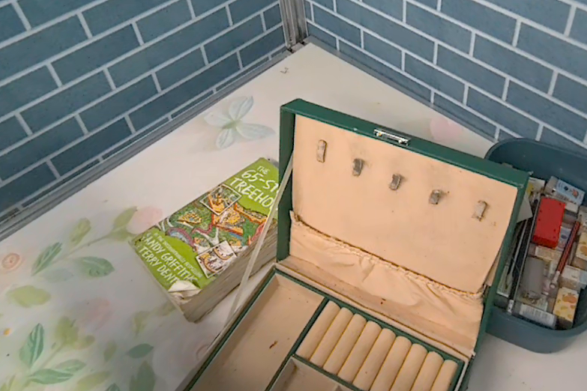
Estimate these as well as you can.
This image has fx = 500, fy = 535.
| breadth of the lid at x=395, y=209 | 22.8 centimetres |
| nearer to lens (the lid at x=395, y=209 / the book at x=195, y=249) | the lid |
